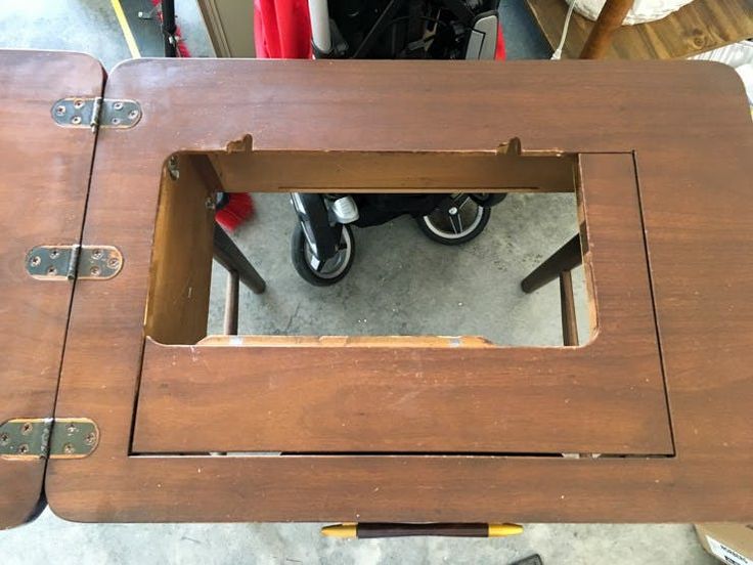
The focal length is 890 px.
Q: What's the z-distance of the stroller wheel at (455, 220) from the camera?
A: approximately 184.4 centimeters
